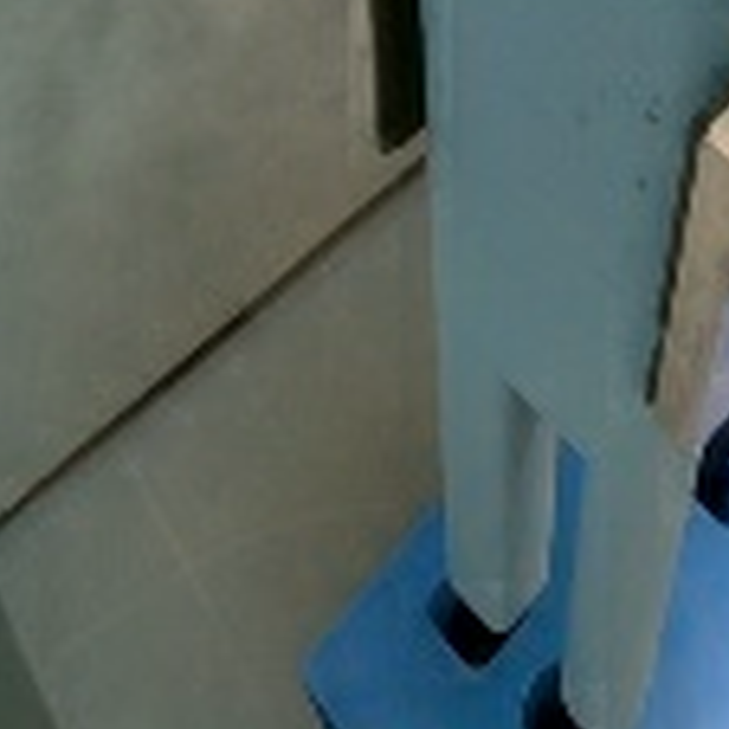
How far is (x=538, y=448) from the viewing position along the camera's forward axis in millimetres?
190

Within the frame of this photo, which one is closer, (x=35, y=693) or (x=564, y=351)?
(x=564, y=351)

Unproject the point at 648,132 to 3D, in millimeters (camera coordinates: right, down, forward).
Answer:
(36, -22, 125)

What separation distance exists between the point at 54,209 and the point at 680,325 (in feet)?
0.912

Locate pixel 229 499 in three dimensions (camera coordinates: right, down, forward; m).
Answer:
(-0.046, 0.036, 0.359)

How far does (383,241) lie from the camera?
399 mm

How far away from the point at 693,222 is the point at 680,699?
0.511ft

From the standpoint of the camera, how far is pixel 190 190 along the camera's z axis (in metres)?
0.378

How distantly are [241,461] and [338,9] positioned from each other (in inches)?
5.26

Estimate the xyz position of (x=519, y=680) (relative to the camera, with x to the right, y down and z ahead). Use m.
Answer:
(0.040, 0.062, 0.259)

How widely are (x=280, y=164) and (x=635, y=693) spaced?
0.237 m

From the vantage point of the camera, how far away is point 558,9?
5.04 inches

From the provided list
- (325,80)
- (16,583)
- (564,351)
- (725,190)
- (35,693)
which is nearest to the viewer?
(725,190)

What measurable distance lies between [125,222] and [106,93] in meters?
0.034

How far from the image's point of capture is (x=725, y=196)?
11.1 centimetres

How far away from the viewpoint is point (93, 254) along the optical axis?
1.210ft

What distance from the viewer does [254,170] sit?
0.385 m

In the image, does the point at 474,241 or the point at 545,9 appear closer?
the point at 545,9

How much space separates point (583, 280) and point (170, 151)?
0.253 meters

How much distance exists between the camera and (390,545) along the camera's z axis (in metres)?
0.340

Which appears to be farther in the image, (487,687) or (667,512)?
(487,687)

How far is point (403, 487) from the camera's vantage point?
349 mm

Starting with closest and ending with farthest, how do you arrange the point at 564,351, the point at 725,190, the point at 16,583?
the point at 725,190 < the point at 564,351 < the point at 16,583
